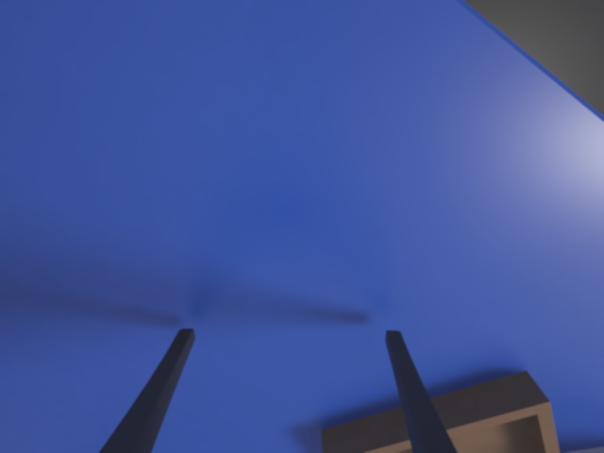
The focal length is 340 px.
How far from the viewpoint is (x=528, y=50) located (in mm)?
936

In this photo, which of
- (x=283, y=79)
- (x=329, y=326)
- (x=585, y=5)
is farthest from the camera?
(x=585, y=5)

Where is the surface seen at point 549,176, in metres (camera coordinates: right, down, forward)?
(0.096, -0.020, 0.132)

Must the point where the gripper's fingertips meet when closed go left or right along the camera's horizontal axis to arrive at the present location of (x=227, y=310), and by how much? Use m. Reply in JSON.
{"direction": "left", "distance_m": 0.029}

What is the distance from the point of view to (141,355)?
0.558 feet

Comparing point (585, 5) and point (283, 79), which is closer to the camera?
point (283, 79)

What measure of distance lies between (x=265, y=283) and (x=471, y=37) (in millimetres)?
121

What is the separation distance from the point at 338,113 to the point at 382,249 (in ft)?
0.196

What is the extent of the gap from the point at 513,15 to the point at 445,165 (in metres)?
1.068

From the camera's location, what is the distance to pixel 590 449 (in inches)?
8.06

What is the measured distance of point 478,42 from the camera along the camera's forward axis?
0.112 m

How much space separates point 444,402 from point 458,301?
0.063m

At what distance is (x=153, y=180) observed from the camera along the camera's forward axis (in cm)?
13.1

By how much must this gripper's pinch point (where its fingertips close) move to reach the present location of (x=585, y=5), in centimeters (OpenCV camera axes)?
(75.3, -63.2, 73.6)

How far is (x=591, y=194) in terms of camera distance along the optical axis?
0.135 meters

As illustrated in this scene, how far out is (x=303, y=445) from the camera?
202mm

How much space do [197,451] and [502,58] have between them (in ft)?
0.817

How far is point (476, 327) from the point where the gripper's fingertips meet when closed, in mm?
91

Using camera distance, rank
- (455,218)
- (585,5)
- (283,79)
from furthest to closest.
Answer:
(585,5) > (455,218) > (283,79)

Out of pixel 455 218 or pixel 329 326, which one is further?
pixel 329 326

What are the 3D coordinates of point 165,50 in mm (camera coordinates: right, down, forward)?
(-45, -58, 112)

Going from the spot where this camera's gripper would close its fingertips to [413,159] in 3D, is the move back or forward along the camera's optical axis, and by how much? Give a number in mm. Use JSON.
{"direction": "back", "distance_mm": 26}

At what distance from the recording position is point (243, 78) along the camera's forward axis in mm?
116

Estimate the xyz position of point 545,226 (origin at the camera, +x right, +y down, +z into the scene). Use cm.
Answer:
(10.1, 0.0, 14.1)

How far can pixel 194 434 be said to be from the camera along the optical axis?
197 mm

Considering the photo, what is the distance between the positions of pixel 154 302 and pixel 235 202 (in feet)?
0.211

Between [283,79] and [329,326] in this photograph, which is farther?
[329,326]
